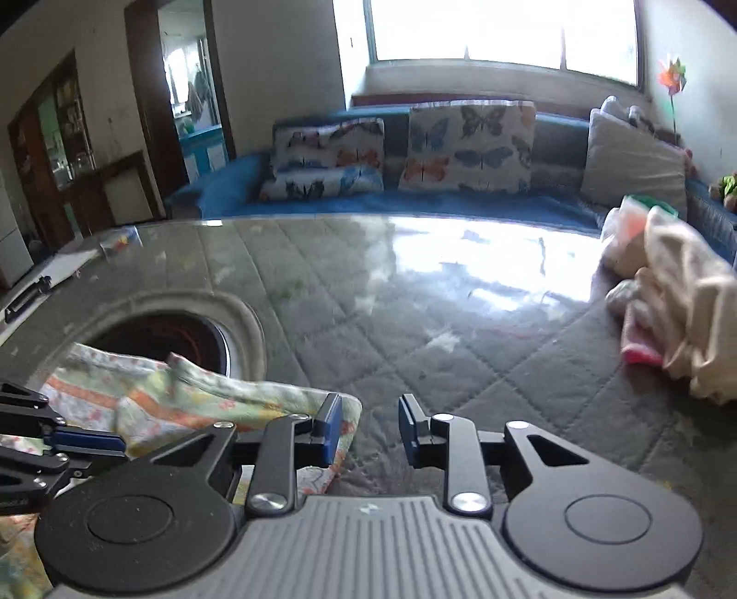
Along the viewing direction, how far away is the blue sofa near <461, 203>? No need to be exact.
Answer: 128 centimeters
